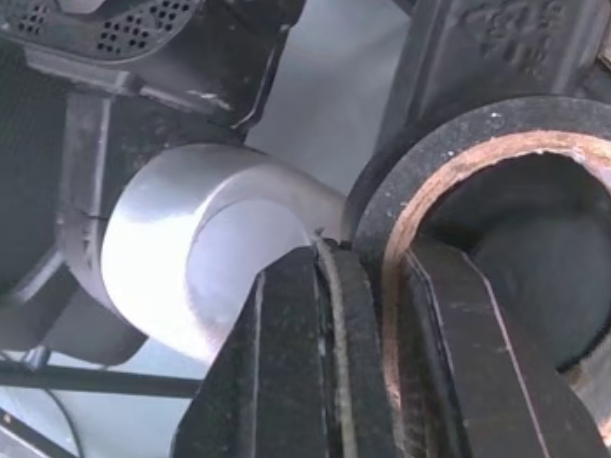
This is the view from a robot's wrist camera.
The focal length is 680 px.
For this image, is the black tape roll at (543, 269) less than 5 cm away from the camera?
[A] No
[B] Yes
[A]
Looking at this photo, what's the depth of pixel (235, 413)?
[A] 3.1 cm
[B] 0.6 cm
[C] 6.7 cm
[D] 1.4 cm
[C]
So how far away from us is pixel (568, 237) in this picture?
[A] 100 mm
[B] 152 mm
[A]
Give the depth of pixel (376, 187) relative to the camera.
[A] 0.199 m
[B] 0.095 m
[B]
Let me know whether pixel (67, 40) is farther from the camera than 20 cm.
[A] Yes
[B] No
[A]
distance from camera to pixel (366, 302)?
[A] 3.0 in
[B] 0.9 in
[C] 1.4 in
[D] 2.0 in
[A]
